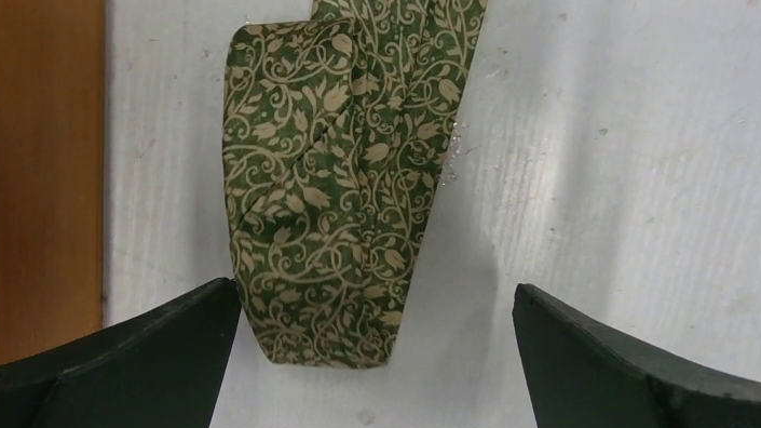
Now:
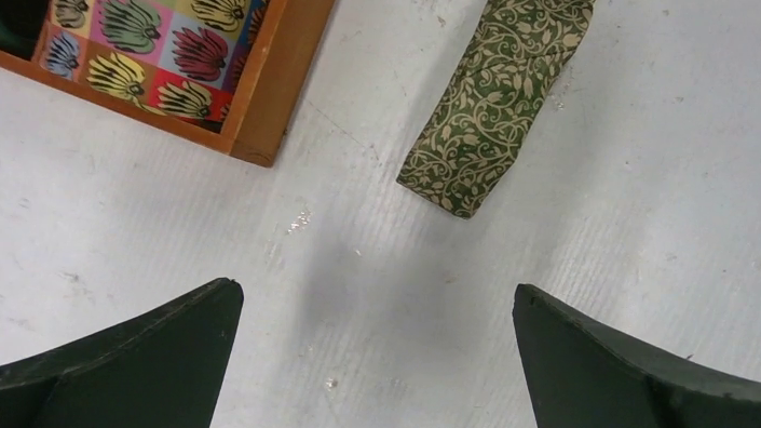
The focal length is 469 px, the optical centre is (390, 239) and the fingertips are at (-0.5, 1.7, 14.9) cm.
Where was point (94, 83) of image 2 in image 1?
out of view
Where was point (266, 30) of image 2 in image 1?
out of view
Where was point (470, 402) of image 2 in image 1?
out of view
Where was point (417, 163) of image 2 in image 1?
[267, 348]
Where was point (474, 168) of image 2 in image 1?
[324, 318]
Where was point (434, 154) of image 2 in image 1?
[270, 329]
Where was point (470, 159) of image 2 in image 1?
[309, 313]
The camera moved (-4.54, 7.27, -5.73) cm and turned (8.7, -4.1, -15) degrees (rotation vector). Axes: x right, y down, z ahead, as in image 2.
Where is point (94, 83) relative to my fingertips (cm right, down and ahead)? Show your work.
Same point in image 1: out of view, so can't triangulate
Depth by eye ≈ 15.5 cm
Right of the camera = (x − centre x) × depth ÷ focal length = (94 − 390) × 15.5 ÷ 469 = -9.8 cm
Down from the camera = (y − centre y) × depth ÷ focal length = (83 − 239) × 15.5 ÷ 469 = -5.2 cm
Offset = (right, down, depth) − fingertips = (-9.8, -5.2, 15.5) − (-0.5, 1.7, 14.9) = (-9.3, -6.9, 0.6) cm
Between the fingers? no
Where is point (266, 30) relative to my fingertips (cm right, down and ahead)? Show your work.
Same point in image 1: out of view, so can't triangulate
Depth by eye ≈ 17.8 cm
Right of the camera = (x − centre x) × depth ÷ focal length = (266 − 390) × 17.8 ÷ 469 = -4.7 cm
Down from the camera = (y − centre y) × depth ÷ focal length = (30 − 239) × 17.8 ÷ 469 = -7.9 cm
Offset = (right, down, depth) − fingertips = (-4.7, -7.9, 17.8) − (-0.5, 1.7, 14.9) = (-4.2, -9.6, 2.9) cm
Between the fingers? no
